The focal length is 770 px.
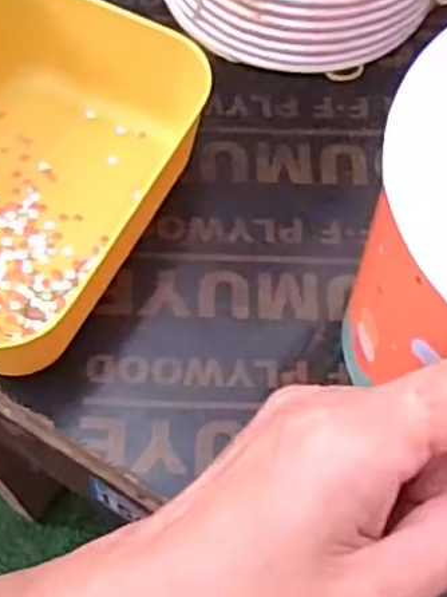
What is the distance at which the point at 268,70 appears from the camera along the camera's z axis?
475mm

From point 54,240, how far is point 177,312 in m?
0.077

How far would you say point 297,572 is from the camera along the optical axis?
19.4 cm

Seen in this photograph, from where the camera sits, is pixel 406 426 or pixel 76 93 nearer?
pixel 406 426

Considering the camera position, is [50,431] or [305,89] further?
[305,89]

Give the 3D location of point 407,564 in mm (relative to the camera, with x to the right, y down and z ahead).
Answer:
(48, 70, 201)

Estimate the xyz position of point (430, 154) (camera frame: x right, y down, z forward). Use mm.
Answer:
(69, -48, 282)

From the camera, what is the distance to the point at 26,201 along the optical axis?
41.4 cm

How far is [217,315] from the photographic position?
393 mm

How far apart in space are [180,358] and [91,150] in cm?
13.3

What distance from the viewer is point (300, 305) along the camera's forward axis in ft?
1.316

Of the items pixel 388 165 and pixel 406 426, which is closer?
pixel 406 426

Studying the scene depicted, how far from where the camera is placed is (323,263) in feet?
1.355

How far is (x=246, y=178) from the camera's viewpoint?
17.27 inches

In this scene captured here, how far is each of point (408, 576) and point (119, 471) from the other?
0.177 m

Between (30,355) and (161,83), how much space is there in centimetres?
17.1

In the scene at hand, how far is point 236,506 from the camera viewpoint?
0.204 m

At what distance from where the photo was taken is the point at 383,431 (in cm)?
20.0

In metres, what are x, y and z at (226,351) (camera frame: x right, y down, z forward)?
(0.001, 0.027, 0.384)

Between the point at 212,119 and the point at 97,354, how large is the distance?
0.515 feet

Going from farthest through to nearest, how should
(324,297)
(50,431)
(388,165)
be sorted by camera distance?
(324,297), (50,431), (388,165)

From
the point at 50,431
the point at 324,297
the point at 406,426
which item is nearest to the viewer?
the point at 406,426

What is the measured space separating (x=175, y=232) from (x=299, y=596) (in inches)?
9.80
